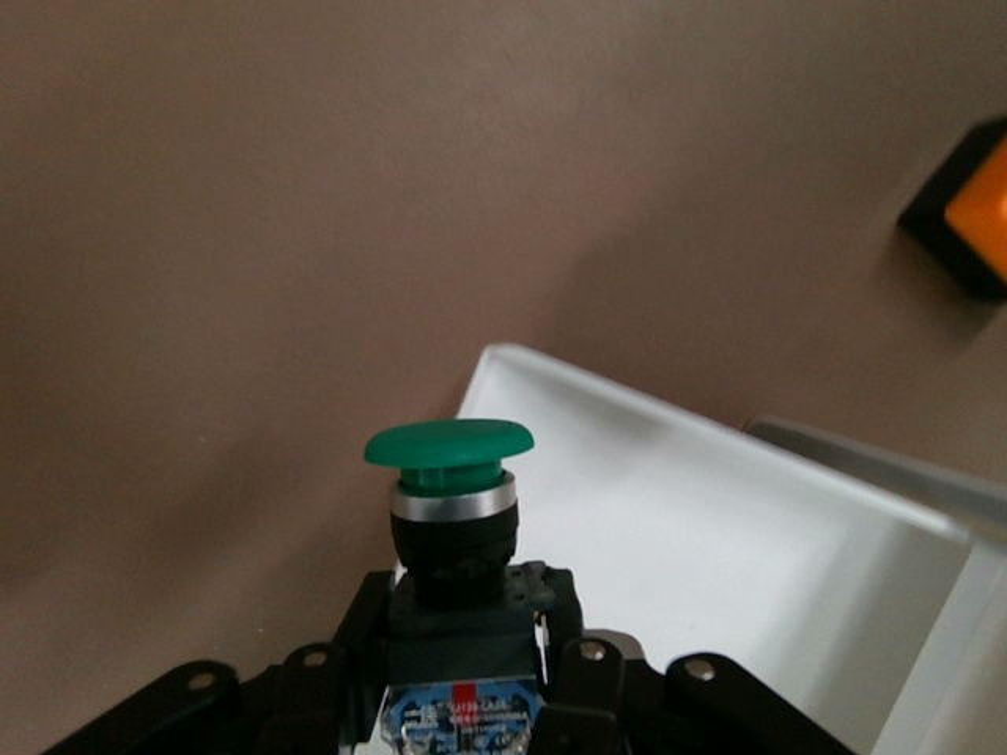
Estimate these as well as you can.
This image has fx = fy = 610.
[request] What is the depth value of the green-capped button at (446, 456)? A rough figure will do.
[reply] 5in
